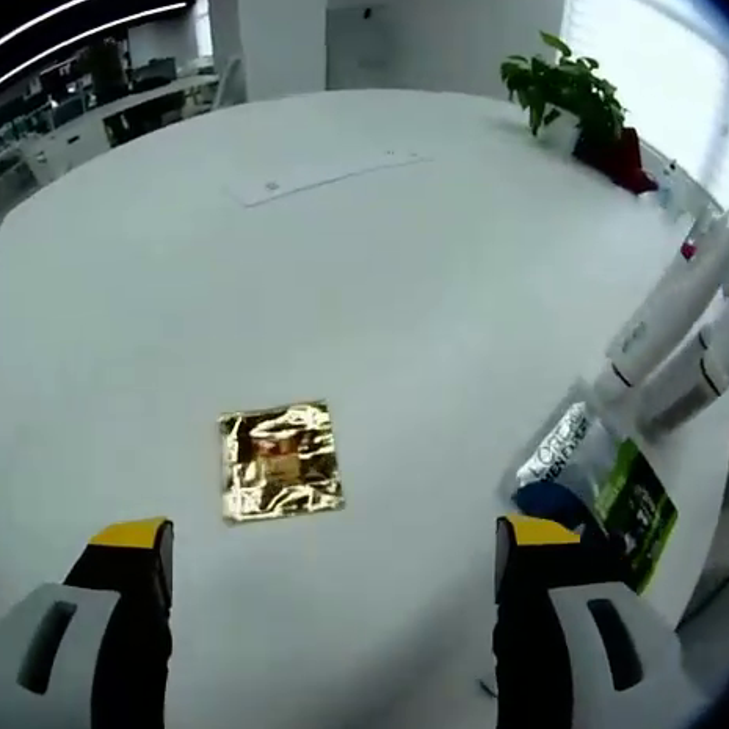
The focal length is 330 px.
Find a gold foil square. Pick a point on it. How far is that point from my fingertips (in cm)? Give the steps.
Where the fingertips would meet: at (317, 499), depth ≈ 12.4 cm
Gold foil square: at (279, 461), depth ≈ 17.5 cm
Forward = object depth - fingertip depth = 17.5 - 12.4 = 5.1 cm
Right of the fingertips ≈ -2.1 cm
Down from the fingertips ≈ -0.1 cm
Total distance = √(forward² + right² + down²) = √(5.1² + (-2.1)² + (-0.1)²) = 5.5 cm
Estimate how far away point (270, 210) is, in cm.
31.0
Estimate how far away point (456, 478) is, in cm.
16.6
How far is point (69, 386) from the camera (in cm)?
20.2
